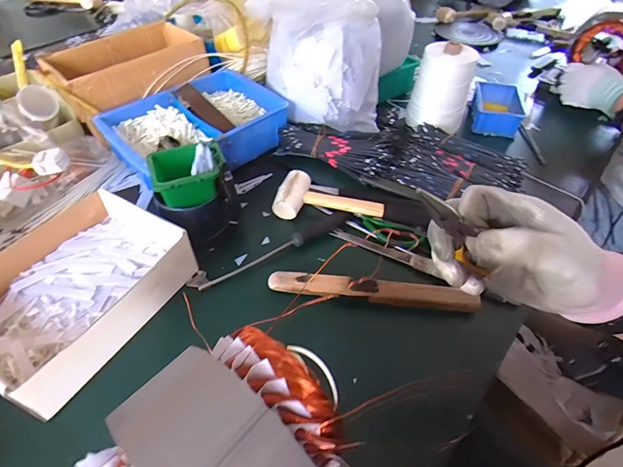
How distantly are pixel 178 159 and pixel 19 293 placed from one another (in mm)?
261

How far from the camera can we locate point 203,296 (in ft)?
1.65

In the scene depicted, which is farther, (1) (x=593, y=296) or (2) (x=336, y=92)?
(2) (x=336, y=92)

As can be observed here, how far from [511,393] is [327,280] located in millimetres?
499

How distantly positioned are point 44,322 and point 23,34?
180.4 cm

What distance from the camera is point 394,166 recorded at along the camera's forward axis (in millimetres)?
681

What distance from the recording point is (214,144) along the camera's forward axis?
0.54 meters

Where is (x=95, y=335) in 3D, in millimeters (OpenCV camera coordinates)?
(-241, 114, 417)

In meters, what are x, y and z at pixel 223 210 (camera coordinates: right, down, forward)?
(-0.141, -0.036, 0.596)

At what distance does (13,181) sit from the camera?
58.0 centimetres

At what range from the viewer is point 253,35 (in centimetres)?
83.0

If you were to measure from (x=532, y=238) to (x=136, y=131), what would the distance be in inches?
25.97

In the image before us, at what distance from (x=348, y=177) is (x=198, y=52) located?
41.4cm

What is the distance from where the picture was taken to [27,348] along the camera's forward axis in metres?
0.41

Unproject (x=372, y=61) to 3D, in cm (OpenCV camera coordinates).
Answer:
(10.9, -30.7, 66.5)

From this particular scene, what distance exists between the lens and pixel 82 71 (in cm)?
73.1

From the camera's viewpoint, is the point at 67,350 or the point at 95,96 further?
the point at 95,96

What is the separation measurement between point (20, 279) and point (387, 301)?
0.47m

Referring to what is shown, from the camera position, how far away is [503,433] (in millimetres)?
551

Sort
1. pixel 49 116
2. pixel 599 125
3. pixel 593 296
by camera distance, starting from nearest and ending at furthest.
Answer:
pixel 593 296 < pixel 49 116 < pixel 599 125

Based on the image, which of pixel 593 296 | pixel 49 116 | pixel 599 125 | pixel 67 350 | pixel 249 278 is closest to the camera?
pixel 593 296

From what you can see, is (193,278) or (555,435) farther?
(555,435)

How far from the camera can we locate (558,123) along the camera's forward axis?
91.1cm
